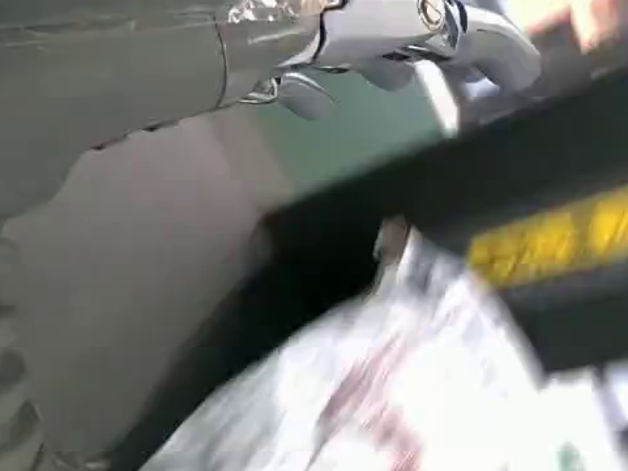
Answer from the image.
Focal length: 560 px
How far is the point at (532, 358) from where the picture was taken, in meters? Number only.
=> 0.250
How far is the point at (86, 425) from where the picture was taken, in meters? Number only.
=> 0.220
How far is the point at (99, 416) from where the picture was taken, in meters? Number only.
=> 0.224
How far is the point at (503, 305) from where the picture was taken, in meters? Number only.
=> 0.249
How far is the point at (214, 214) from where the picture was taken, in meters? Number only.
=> 0.296
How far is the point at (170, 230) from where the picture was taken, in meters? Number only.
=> 0.273
